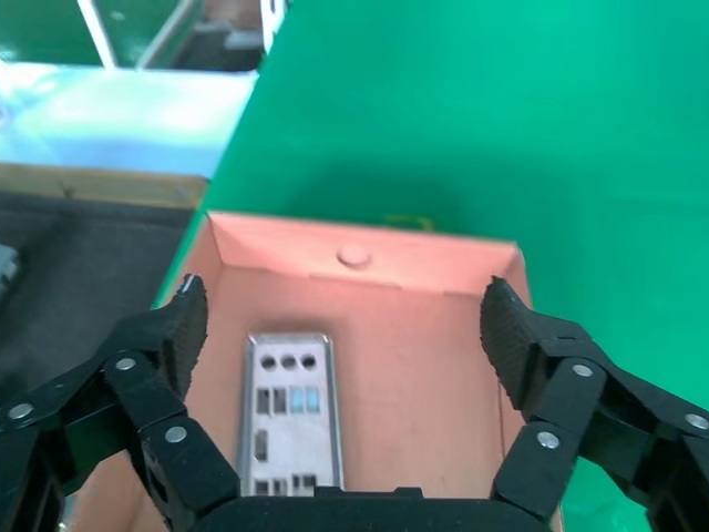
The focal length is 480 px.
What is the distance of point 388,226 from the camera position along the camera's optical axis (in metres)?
0.386

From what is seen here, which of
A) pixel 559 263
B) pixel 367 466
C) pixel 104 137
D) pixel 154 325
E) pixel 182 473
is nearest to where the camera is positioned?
pixel 182 473

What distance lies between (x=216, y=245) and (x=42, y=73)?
639mm

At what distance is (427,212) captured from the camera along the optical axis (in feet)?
1.302

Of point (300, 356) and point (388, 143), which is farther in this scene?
point (388, 143)

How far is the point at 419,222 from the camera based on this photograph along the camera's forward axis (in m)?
0.391

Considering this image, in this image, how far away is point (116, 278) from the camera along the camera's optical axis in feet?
1.361

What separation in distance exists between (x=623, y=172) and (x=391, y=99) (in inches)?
8.59

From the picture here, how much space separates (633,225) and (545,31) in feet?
0.948

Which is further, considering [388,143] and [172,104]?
[172,104]

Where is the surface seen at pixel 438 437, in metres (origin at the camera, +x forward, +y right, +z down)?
(0.294, 0.050, 0.104)

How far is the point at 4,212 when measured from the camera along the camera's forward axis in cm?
46.8

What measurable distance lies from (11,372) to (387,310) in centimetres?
29.4

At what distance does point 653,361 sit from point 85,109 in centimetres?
75.7

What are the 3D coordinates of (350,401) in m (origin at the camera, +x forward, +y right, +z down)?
(0.306, -0.003, 0.086)

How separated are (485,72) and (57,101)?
620 mm

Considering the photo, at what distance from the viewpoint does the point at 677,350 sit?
33.0 cm

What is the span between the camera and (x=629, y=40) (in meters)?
0.549

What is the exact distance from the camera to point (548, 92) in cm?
49.1

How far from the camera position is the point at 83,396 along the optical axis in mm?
102

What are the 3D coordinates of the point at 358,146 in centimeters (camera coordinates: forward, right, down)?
(43.9, 0.3, -10.8)

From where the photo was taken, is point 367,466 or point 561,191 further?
point 561,191

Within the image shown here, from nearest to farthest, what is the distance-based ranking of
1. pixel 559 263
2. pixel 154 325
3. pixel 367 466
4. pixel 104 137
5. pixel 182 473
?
pixel 182 473 < pixel 154 325 < pixel 367 466 < pixel 559 263 < pixel 104 137
